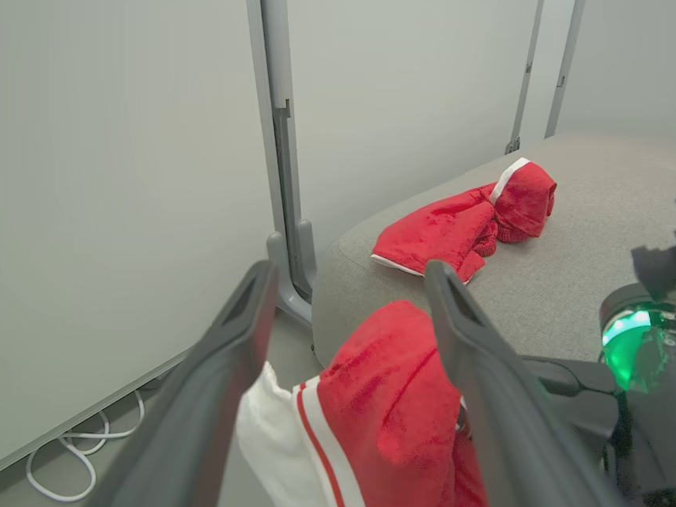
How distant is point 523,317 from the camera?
1.321 feet

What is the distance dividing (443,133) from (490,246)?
0.733 metres

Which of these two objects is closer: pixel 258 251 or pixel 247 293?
pixel 247 293

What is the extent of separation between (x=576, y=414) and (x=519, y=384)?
84 millimetres

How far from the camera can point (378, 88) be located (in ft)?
2.806

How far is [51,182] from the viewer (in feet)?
1.680

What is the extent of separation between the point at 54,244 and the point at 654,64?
1478 millimetres

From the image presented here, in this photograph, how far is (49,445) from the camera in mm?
687

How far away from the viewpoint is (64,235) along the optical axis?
54.6 centimetres

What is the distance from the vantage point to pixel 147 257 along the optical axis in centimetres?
64.1

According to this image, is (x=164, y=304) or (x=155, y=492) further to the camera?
(x=164, y=304)

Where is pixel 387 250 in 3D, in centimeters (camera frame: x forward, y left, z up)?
(47.7, -6.2, 0.4)

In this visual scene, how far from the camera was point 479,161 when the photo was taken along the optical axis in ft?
4.377

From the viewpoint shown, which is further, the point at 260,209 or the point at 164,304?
the point at 260,209

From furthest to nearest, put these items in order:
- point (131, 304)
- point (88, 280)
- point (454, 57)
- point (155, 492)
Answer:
point (454, 57), point (131, 304), point (88, 280), point (155, 492)

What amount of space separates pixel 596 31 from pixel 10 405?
5.397ft

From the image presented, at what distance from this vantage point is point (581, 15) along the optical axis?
110.8 centimetres

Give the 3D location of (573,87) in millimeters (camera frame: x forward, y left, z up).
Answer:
(1220, -792, 560)

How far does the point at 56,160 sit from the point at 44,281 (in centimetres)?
17.0

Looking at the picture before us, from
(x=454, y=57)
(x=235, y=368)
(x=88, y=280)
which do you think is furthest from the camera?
(x=454, y=57)

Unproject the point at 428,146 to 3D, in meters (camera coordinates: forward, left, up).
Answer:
(1.077, -0.258, 0.305)

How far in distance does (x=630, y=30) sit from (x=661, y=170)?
0.638m

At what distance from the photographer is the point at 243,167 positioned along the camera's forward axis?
0.705 metres
